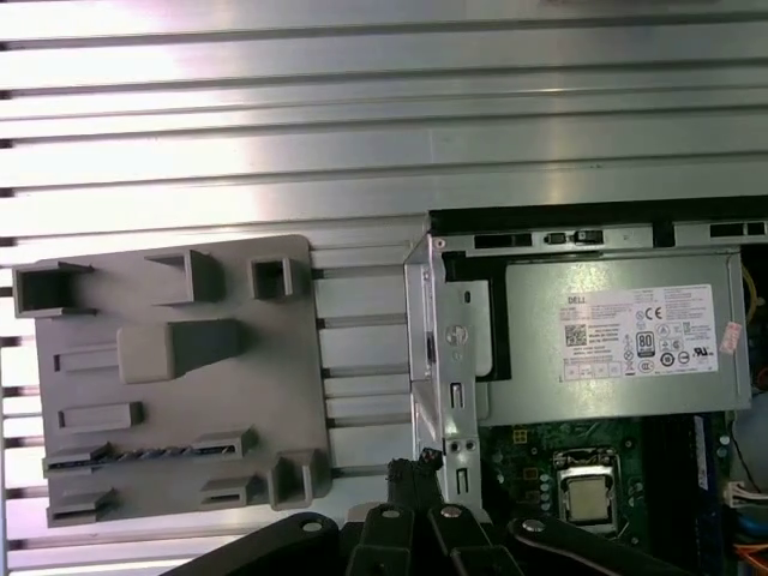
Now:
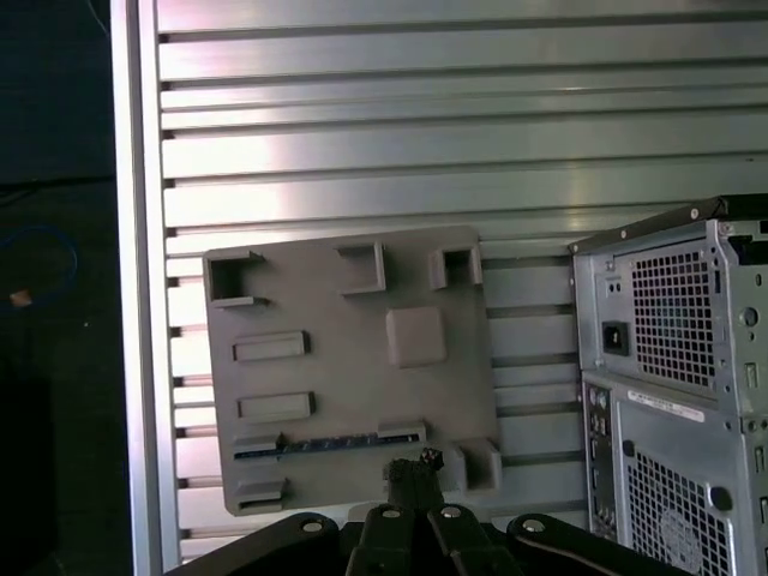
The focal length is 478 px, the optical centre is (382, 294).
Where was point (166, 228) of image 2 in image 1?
[2, 237]
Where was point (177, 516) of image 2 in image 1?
[5, 527]
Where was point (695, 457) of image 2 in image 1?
hidden
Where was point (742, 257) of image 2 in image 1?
[450, 273]
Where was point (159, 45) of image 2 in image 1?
out of view
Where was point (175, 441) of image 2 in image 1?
[4, 451]
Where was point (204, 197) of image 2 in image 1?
[41, 206]
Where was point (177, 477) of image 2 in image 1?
[5, 487]
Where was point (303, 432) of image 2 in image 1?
[128, 442]
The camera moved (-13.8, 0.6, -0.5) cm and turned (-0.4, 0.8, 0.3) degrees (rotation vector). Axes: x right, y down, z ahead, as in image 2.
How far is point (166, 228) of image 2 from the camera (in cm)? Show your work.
Match in image 1: (2, 237)
Lens distortion: small
With the camera's turn undone = (2, 237) rotated by (0.4, -0.8, -0.3) degrees = (-10, 235)
Shift in x = -10 - 166 = -176 px
Pixels from centre = -10 - 382 = -392 px
Depth = (focal length * move right - pixels from centre * move ahead) / shift = (478 * (-13.8) - (-392) * (-0.5)) / (-176) = (-6596.4 - 196) / (-176) = -6792.4 / (-176) = 38.6 cm
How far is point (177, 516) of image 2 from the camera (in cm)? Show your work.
Match in image 1: (5, 527)
Lens distortion: small
With the camera's turn undone = (5, 527) rotated by (0.4, -0.8, -0.3) degrees = (-3, 527)
Shift in x = -3 - 177 = -180 px
Pixels from centre = -3 - 382 = -385 px
Depth = (focal length * move right - pixels from centre * move ahead) / shift = (478 * (-13.8) - (-385) * (-0.5)) / (-180) = (-6596.4 - 192.5) / (-180) = -6788.9 / (-180) = 37.7 cm
